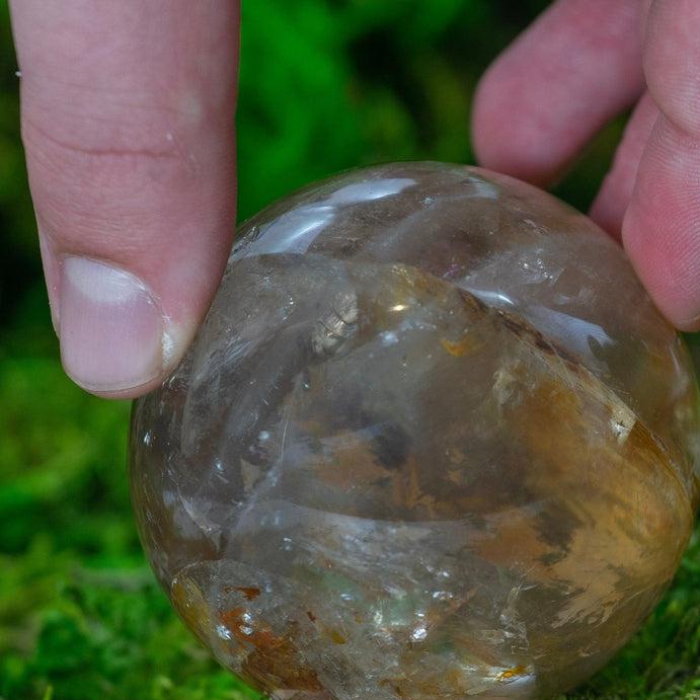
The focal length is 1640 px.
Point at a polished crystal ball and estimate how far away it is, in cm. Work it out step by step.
Pixel: (421, 451)
Opposite edges: (259, 686), (579, 216)
Apparent span = √((579 − 259)² + (686 − 216)²) = 569 px
True span ≈ 5.7 cm
Distance = focal length × true span ÷ apparent span = 1640 × 5.7 ÷ 569 = 16.4 cm
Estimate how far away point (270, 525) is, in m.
0.161
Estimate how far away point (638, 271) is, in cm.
18.0
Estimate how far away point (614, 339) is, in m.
0.169
